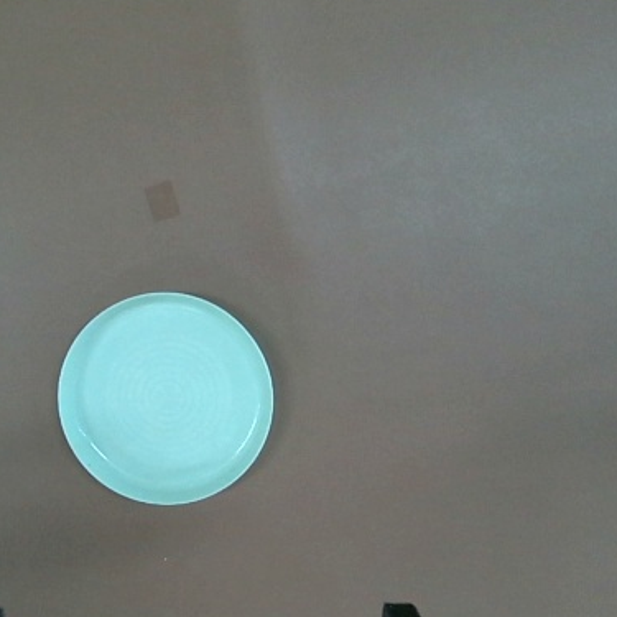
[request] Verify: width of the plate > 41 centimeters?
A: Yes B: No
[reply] B: No
